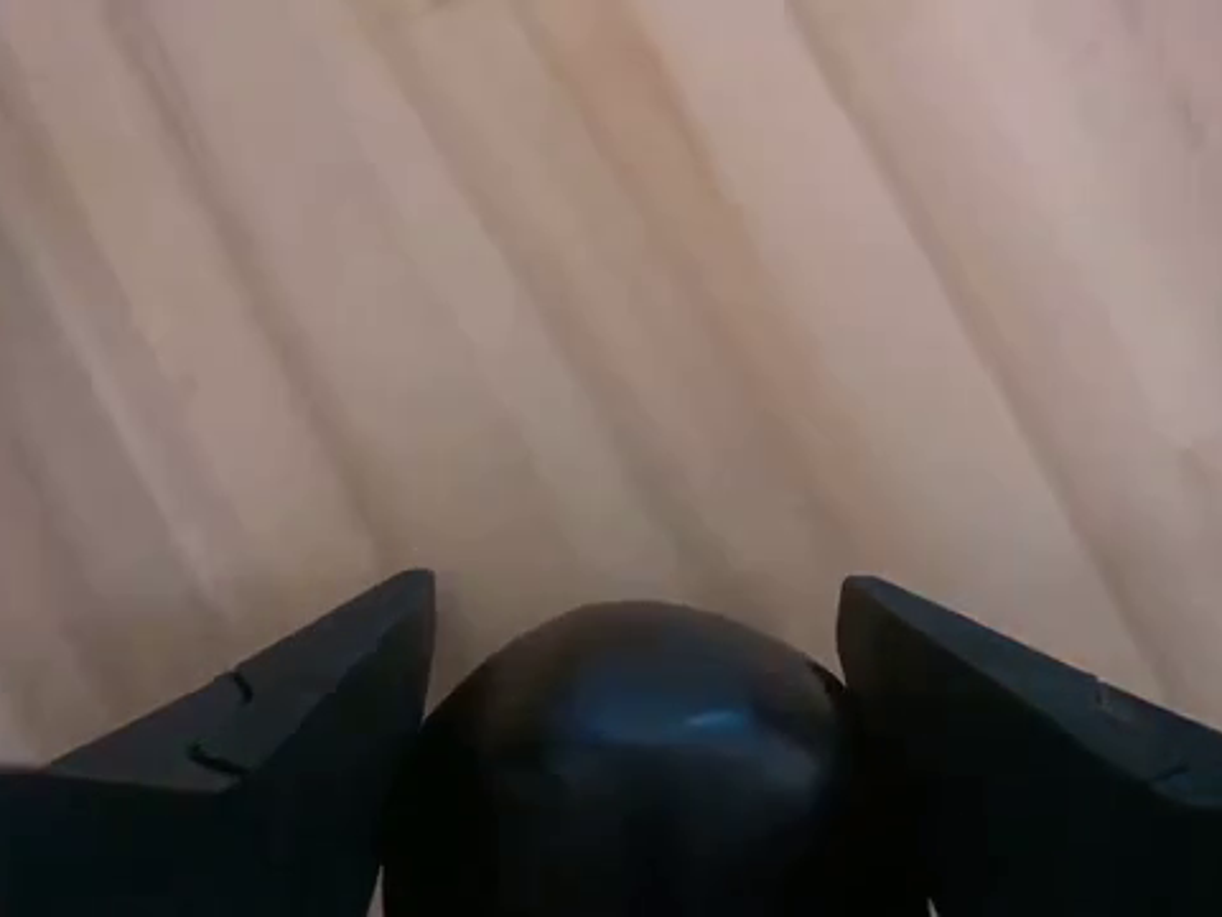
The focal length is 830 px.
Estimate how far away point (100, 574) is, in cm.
10.3
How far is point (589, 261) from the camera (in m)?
0.115
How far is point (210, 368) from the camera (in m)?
0.107
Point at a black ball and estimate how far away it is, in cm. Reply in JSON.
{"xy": [632, 739], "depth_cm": 7.7}
